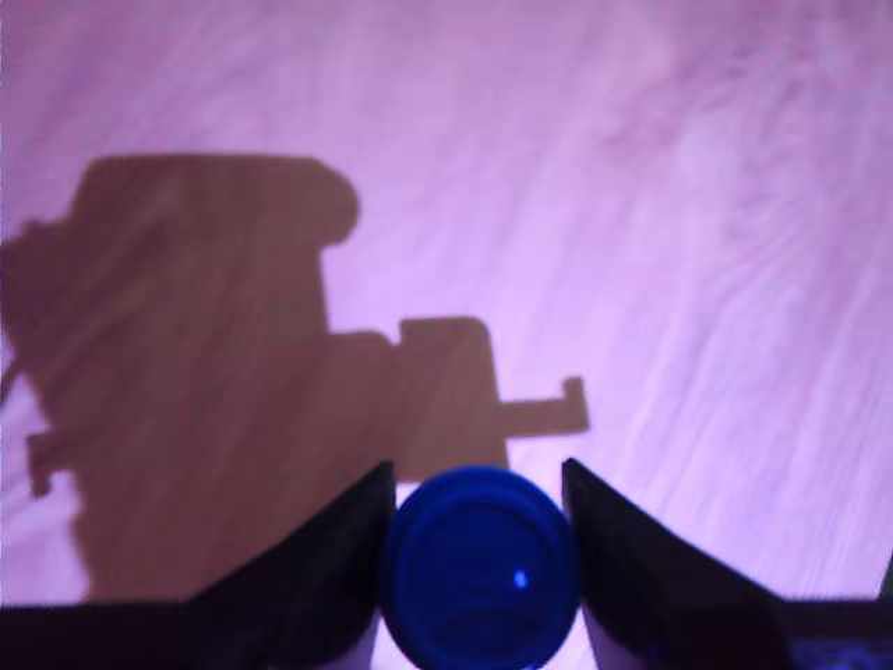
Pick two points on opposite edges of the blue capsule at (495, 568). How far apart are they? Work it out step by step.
Physical span ≈ 3.2 cm
Endpoints: (380, 568), (578, 568)
Span in pixels = 578 - 380 = 198 px
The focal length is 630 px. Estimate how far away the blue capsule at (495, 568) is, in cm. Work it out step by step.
Depth = focal length × physical span / span in pixels = 630 × 3.2 / 198 = 10.2 cm
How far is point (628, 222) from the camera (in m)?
0.234
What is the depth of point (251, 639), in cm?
6.3
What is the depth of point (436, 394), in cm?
21.8
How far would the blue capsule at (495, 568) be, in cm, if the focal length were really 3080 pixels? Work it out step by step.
Depth = focal length × physical span / span in pixels = 3080 × 3.2 / 198 = 49.8 cm
